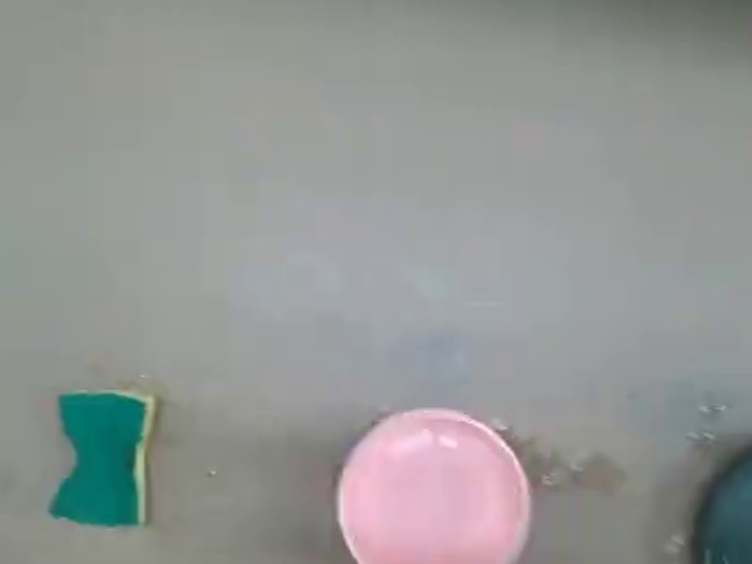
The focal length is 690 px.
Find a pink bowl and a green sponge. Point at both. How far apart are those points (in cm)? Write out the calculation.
Pink bowl: pixel (432, 499), depth ≈ 52.7 cm
Green sponge: pixel (109, 424), depth ≈ 53.6 cm
Difference in the image plane ≈ 25.8 cm
Depth difference = 53.6 − 52.7 = 0.9 cm
Straight-line distance = √(difference in the image plane² + depth difference²) = √(25.8² + 0.9²) = 25.8 cm
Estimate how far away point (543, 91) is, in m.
0.523
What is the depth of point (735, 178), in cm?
52.3
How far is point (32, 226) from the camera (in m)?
0.537
